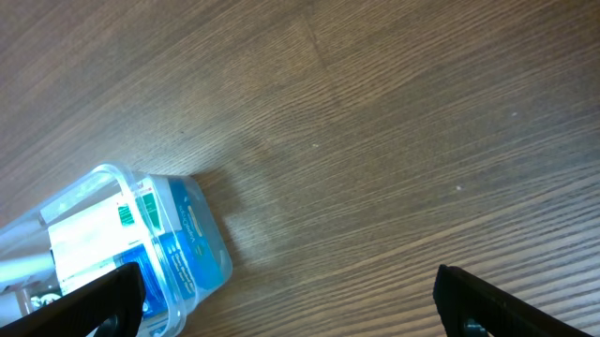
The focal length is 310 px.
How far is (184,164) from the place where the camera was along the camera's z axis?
0.31 m

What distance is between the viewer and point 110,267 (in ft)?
0.82

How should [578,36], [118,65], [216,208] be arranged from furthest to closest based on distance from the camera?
[118,65]
[216,208]
[578,36]

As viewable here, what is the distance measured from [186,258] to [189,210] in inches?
1.84

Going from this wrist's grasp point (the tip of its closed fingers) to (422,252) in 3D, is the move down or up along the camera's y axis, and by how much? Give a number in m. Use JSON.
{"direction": "down", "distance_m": 0.034}

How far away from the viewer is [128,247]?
244 millimetres

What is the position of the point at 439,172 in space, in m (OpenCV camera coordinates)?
(0.114, 0.004, 0.243)

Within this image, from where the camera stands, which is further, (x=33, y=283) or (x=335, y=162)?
(x=33, y=283)

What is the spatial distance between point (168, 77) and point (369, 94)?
8.24 inches

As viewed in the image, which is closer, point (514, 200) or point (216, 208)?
point (514, 200)

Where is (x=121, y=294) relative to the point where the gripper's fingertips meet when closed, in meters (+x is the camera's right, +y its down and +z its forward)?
(-0.047, 0.000, -0.013)

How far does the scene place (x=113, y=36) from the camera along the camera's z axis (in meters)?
0.34

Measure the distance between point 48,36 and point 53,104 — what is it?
0.09m

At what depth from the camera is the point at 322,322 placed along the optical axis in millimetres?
270

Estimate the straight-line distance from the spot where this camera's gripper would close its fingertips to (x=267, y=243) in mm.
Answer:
196

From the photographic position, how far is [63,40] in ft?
1.19

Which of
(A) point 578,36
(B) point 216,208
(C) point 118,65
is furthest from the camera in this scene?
(C) point 118,65

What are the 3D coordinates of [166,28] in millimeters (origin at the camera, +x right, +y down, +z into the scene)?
(-139, -148, 321)

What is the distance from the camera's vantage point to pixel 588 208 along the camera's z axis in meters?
0.21

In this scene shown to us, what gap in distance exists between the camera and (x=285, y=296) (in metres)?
0.28

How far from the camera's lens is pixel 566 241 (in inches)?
8.60

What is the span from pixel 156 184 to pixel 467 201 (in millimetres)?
249

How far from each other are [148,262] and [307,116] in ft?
0.59

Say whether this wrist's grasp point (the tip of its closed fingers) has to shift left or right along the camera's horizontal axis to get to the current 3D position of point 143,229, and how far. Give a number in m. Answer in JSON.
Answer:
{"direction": "left", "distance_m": 0.108}

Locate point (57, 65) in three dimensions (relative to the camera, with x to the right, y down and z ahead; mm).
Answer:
(-291, -124, 365)

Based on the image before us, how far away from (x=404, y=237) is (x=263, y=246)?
126mm

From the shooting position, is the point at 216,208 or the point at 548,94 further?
the point at 216,208
